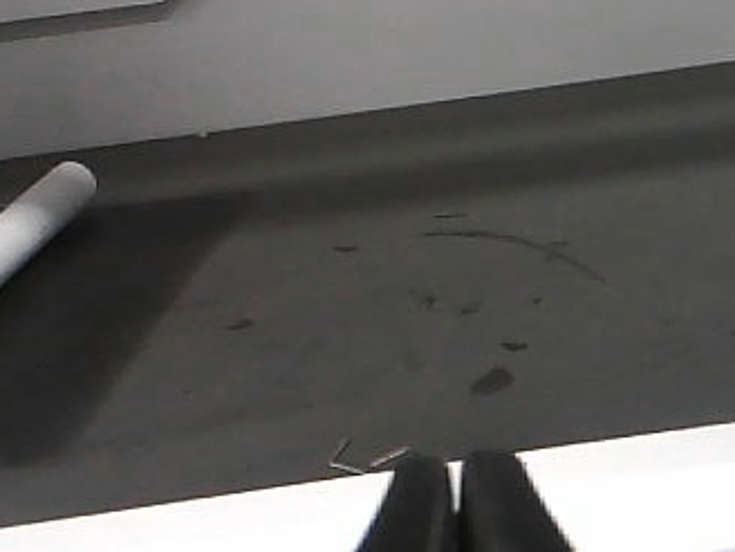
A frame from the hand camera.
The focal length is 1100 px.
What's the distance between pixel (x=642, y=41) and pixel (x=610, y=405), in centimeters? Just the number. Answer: 69.7
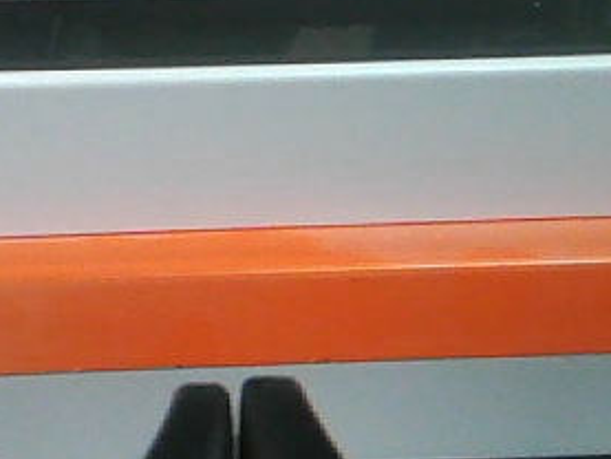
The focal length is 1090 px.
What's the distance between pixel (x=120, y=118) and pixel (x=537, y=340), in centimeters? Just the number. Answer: 10.0
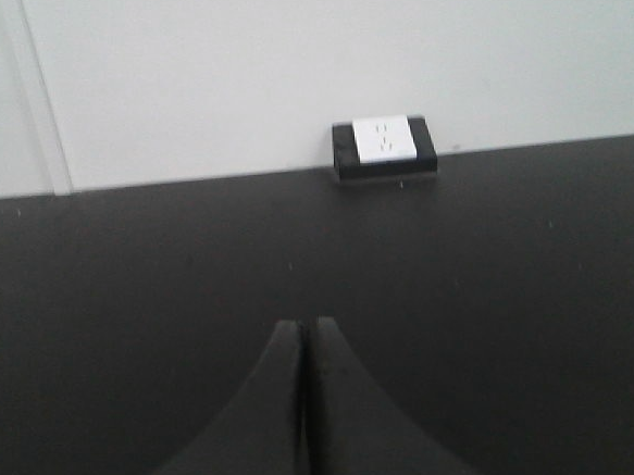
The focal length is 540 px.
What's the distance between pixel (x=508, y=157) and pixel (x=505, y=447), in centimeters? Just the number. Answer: 59.7
